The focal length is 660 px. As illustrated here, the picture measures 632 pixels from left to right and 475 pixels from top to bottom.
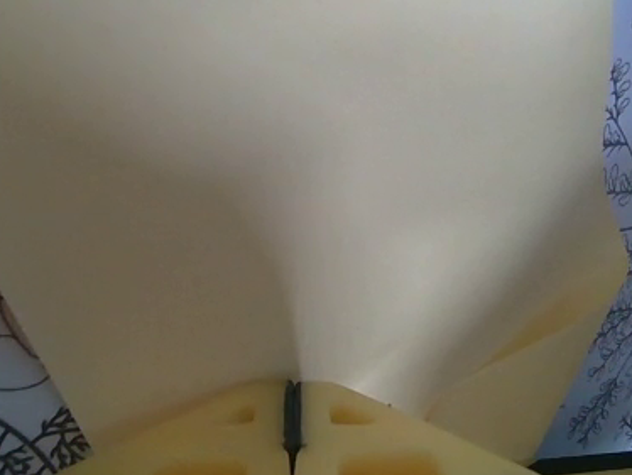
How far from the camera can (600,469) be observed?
128 mm

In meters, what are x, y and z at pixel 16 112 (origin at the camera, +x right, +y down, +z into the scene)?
(-0.029, -0.012, 0.061)

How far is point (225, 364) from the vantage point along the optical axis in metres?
0.088

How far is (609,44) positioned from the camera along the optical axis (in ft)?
0.374

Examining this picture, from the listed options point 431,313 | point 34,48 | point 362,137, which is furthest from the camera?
point 431,313

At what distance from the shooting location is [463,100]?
0.097 metres

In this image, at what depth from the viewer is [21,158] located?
0.207ft

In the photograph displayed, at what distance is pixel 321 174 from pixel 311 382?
2.8 cm

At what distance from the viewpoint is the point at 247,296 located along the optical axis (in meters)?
0.086

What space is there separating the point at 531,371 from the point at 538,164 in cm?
4.4

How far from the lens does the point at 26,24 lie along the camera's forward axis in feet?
0.193

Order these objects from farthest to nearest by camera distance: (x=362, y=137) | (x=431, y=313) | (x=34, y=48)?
(x=431, y=313) > (x=362, y=137) > (x=34, y=48)

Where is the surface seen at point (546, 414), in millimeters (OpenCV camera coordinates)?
(48, 37, 144)

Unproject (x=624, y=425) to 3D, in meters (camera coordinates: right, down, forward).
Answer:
(0.075, 0.045, 0.170)

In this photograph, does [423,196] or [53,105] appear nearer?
[53,105]

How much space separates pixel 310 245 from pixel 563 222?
0.057 meters

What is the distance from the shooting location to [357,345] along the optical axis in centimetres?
10.2

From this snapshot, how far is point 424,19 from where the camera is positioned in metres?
0.087

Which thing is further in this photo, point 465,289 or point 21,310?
point 465,289

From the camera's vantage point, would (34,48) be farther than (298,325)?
No

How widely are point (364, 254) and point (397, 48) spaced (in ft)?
0.097

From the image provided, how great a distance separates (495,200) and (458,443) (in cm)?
4.7

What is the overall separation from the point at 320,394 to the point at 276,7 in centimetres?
4.8
